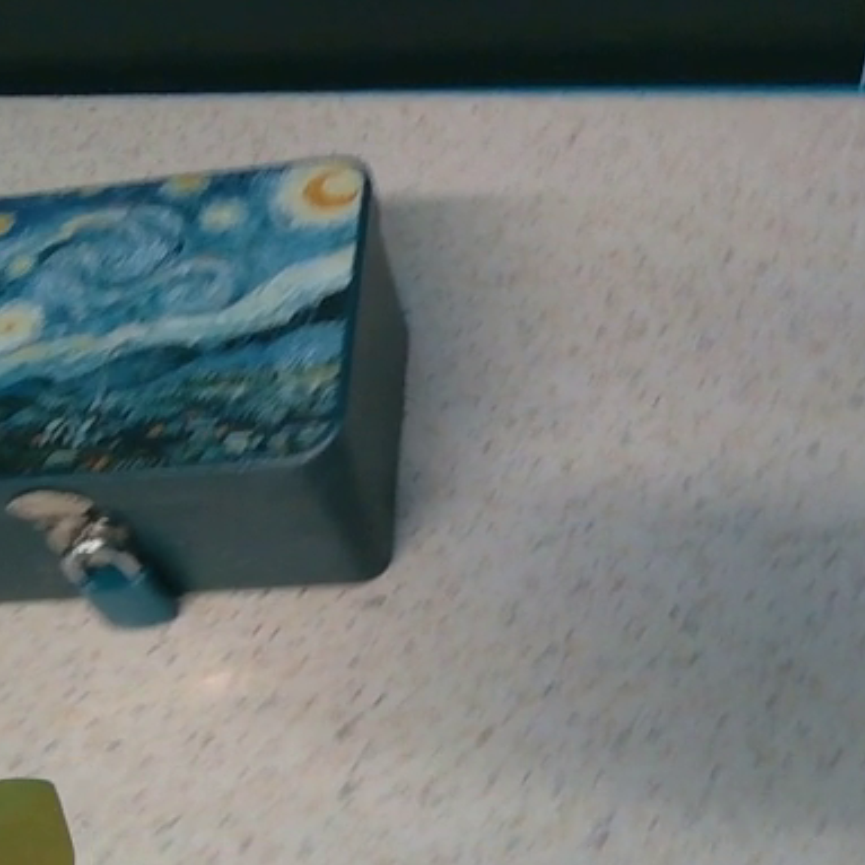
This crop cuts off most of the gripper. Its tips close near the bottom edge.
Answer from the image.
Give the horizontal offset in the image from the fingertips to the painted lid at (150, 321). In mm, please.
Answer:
107 millimeters to the left.
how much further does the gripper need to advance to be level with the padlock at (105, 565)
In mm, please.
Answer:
About 164 millimeters.
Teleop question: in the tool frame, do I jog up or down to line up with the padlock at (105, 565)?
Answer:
Down.
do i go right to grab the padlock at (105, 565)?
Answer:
No.
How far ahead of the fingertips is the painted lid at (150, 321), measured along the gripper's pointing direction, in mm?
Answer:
About 196 millimeters.
